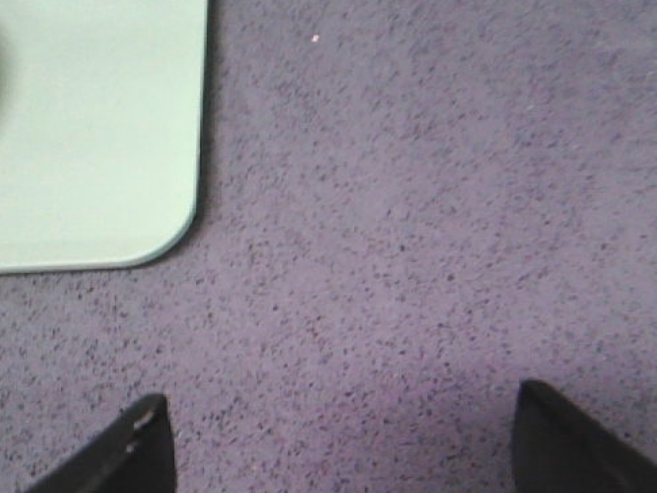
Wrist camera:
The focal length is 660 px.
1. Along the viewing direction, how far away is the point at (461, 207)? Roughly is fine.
Roughly 13 inches
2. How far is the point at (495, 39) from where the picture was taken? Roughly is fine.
Roughly 15 inches
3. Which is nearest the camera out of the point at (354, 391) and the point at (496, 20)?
The point at (354, 391)
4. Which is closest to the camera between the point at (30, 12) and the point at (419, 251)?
The point at (419, 251)
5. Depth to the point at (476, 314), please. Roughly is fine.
Roughly 12 inches
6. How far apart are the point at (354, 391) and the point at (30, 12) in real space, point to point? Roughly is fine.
Roughly 12 inches
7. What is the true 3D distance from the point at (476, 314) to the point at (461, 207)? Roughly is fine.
Roughly 2 inches
